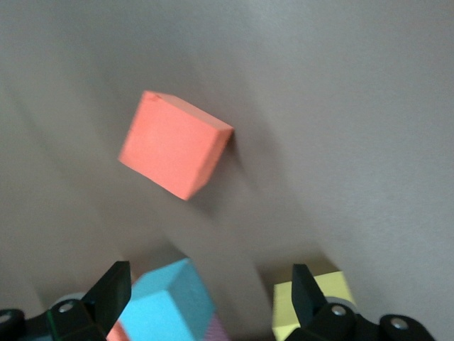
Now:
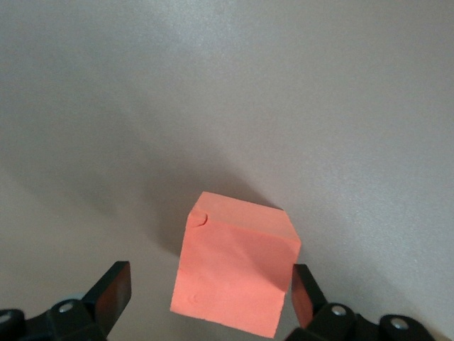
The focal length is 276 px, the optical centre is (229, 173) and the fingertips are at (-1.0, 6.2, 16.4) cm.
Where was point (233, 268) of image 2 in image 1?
[170, 135]
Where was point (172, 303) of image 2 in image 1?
[120, 155]
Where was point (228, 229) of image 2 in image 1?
[172, 109]
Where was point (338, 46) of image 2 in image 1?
out of view
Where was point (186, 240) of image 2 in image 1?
[139, 109]
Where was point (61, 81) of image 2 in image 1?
out of view
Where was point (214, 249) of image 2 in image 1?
[158, 120]
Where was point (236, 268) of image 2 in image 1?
[172, 135]
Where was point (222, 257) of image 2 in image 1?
[163, 127]
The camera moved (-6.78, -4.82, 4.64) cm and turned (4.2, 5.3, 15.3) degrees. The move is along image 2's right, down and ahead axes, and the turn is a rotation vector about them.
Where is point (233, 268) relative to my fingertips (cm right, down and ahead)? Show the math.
In image 1: (170, 135)
Lens distortion: small
With the camera's turn undone = (170, 135) rotated by (-4.2, -5.3, -15.3) degrees = (138, 175)
Shift in x = 138 - 233 = -95 px
Pixels from centre = 138 - 229 = -91 px
Depth = (focal length * move right - pixels from centre * move ahead) / shift = (276 * (-6.78) - (-91) * 4.64) / (-95) = (-1871.28 - (-422.24)) / (-95) = -1449.04 / (-95) = 15.3 cm
Right of the camera = (x - centre x) * depth / focal length = (233 - 229) * 15.3 / 276 = 0.2 cm
Down from the camera = (y - centre y) * depth / focal length = (268 - 173) * 15.3 / 276 = 5.3 cm
From the fingertips = (right, down, depth) - fingertips = (0.2, 5.3, 15.3) - (-1.0, 6.2, 16.4) = (1.2, -0.9, -1.1) cm
Would closing now pinch that exact spot? maybe
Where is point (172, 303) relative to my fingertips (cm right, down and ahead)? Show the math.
In image 1: (120, 155)
Lens distortion: small
With the camera's turn undone = (120, 155) rotated by (-4.2, -5.3, -15.3) degrees = (91, 209)
Shift in y = 209 - 303 = -94 px
Pixels from centre = 209 - 173 = 36 px
Depth = (focal length * move down - pixels from centre * move ahead) / shift = (276 * (-4.82) - 36 * 4.64) / (-94) = (-1330.32 - 167.04) / (-94) = -1497.36 / (-94) = 15.9 cm
Right of the camera = (x - centre x) * depth / focal length = (172 - 229) * 15.9 / 276 = -3.3 cm
Down from the camera = (y - centre y) * depth / focal length = (303 - 173) * 15.9 / 276 = 7.5 cm
From the fingertips = (right, down, depth) - fingertips = (-3.3, 7.5, 15.9) - (-1.0, 6.2, 16.4) = (-2.3, 1.3, -0.5) cm
Would closing now pinch that exact spot? maybe
